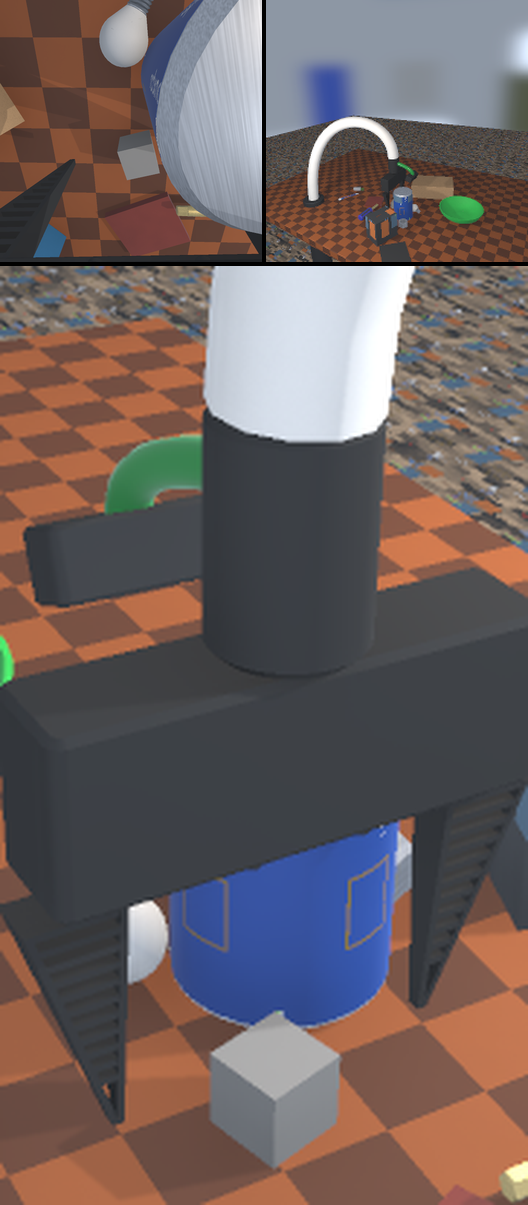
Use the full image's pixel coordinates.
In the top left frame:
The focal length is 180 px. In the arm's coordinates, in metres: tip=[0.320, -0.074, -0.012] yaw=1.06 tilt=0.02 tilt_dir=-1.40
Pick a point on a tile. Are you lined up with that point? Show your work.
Tile: at (148, 225)
Spot straight below the gripper: (138, 145)
Offset right in the picture ≈ 0.010 m
Offset up in the picture ≈ -0.094 m
Picture right, in the arm's axes = (cos(yaw), sin(yaw)) = (cos(1.06), sin(1.06)) = (0.489, 0.872)
Picture up, in the arm's axes = (-sin(yaw), cos(yaw)) = (-0.872, 0.489)
Move = offset right × picture right + offset up × picture up = 0.010 × (0.489, 0.872) + (-0.094) × (-0.872, 0.489) = (0.087, -0.037) m
New position = tip + move = (0.320, -0.074) + (0.087, -0.037) = (0.407, -0.111) m
Distance to move = √(0.087² + (-0.037)²) = 0.095 m
Lined up (within 0.02 m)? 0.095 ≥ 0.02, so no
